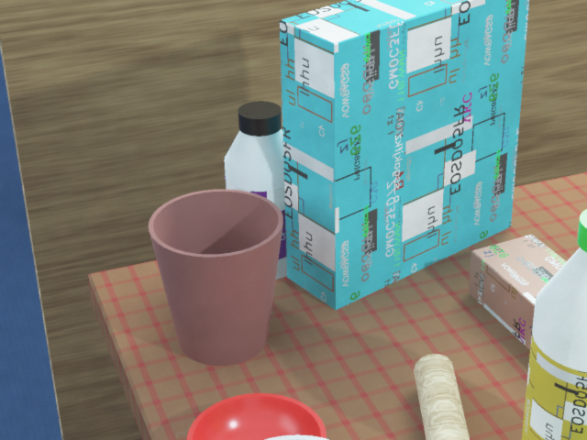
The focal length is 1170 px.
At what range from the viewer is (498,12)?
800 mm

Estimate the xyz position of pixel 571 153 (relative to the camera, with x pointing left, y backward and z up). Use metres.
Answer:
(-0.330, -1.390, 0.079)

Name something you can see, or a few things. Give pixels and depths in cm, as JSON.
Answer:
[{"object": "box", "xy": [396, 137], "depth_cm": 78.5}]

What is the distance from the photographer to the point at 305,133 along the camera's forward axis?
0.772m

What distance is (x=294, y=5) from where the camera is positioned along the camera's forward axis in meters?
1.176

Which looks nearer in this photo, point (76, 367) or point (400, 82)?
point (400, 82)

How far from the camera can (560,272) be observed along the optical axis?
23.43 inches

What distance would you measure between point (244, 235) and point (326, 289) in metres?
0.074

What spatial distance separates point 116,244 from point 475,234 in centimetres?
47.9

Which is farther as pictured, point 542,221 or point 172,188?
point 172,188

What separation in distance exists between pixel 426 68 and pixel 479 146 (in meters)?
0.094

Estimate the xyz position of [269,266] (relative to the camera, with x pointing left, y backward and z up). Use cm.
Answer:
(1.5, -73.6, -2.9)

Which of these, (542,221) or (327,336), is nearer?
(327,336)

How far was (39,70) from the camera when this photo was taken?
3.663 feet

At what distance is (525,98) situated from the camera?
132.9cm

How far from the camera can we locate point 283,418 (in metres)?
0.697

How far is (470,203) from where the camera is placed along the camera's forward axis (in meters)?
0.864

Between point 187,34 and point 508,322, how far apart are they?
19.95 inches
